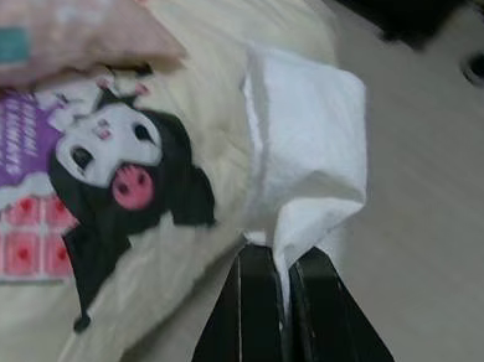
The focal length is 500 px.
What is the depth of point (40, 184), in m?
0.427
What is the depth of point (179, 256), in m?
0.519
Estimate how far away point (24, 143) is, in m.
0.439
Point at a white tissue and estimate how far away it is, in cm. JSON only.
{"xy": [307, 107], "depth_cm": 10.9}
